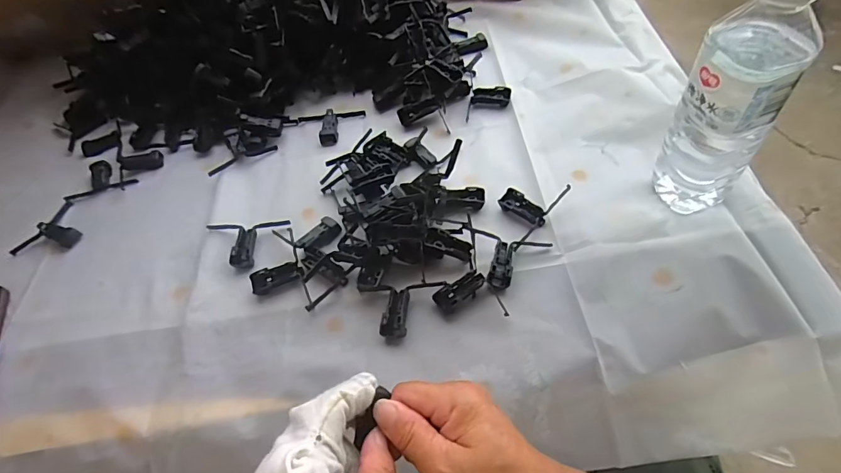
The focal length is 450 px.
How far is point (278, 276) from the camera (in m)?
0.426
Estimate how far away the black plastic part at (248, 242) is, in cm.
45.6
